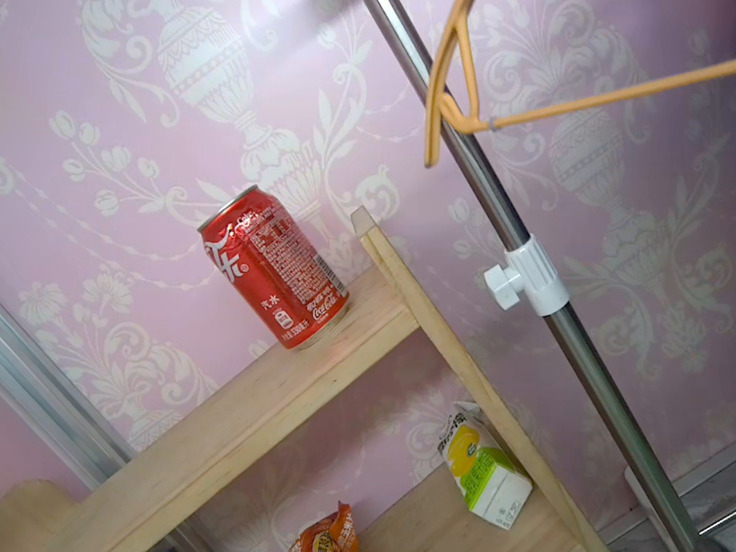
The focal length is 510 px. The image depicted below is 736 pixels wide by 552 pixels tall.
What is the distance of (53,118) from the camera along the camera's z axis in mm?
533

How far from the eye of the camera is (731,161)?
0.514 m

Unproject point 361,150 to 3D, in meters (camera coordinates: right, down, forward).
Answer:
(-0.003, -0.120, 0.529)

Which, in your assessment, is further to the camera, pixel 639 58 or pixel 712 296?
pixel 712 296

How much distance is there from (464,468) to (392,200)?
259 mm

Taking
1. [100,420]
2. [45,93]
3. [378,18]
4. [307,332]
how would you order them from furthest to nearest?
[100,420] > [45,93] > [307,332] > [378,18]

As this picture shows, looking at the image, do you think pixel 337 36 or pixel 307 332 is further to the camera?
pixel 337 36

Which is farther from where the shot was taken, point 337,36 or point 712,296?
point 712,296

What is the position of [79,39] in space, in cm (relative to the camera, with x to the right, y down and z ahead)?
(-26.2, -20.6, 51.5)

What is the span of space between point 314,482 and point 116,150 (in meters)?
0.398

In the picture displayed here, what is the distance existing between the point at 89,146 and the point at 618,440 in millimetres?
543

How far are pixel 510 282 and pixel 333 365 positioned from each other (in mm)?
128

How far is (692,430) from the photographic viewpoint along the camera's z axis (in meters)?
0.590

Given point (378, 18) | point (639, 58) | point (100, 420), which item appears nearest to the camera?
point (378, 18)

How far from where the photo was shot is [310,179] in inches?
21.17

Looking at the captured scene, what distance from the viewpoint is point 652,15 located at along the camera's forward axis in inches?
19.07

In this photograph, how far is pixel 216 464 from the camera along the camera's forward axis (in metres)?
0.330

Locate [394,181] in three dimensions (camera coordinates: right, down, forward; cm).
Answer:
(3.1, -9.3, 53.5)

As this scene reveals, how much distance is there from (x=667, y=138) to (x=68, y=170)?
0.612 m

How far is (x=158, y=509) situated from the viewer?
33.5 centimetres

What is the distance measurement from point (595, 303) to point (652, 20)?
11.17 inches

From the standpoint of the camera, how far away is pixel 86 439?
22.88 inches

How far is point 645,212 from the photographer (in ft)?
1.743
